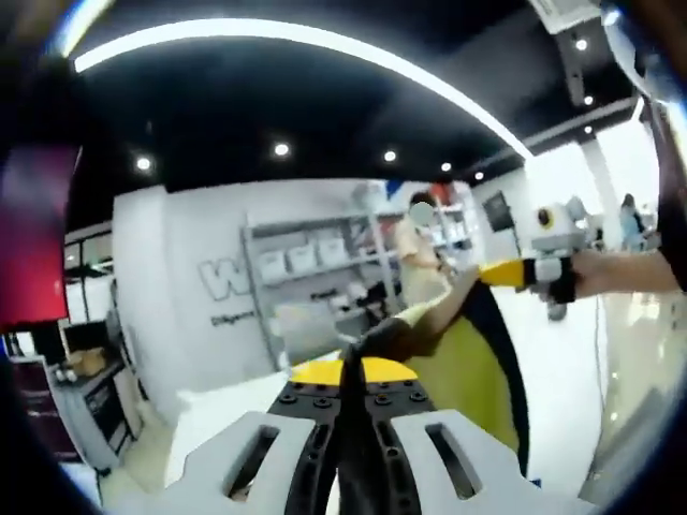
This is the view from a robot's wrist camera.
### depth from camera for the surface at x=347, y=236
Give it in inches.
roughly 133.1 in

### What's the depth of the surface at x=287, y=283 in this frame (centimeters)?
roughly 278.6 cm

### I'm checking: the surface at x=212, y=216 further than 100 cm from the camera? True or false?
true

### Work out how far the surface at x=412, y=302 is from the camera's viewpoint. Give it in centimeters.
roughly 169.1 cm

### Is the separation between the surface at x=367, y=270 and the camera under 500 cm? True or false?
true

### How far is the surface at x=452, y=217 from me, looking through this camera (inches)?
roughly 163.5 in

